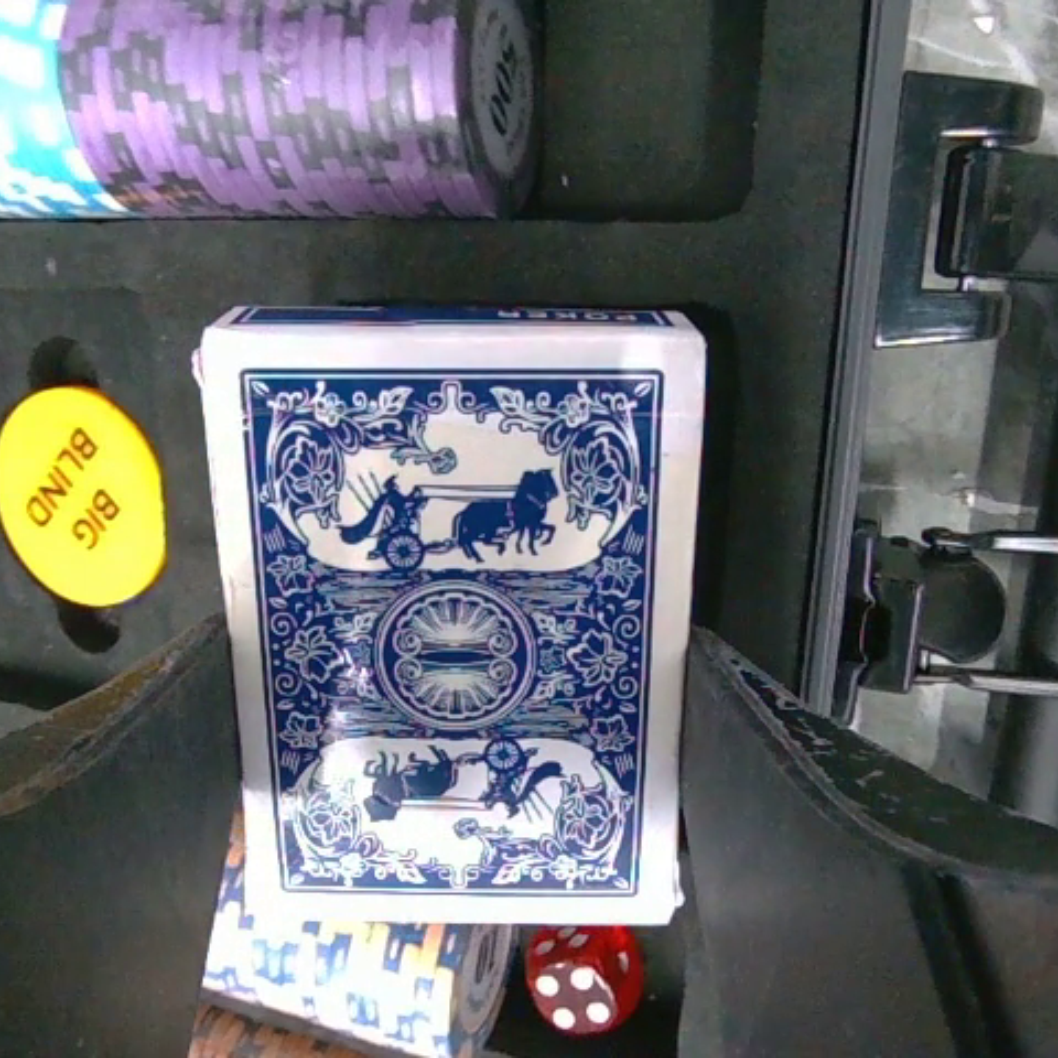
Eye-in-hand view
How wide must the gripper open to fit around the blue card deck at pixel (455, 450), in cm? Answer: It measures about 6.3 centimetres.
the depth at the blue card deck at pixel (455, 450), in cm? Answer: About 12.4 centimetres.
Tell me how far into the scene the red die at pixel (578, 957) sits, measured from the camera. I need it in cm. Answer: I'd say 18.3 centimetres.
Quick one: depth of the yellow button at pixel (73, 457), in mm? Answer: It's 205 millimetres away.
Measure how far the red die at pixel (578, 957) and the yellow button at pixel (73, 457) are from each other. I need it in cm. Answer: approx 14.8 centimetres
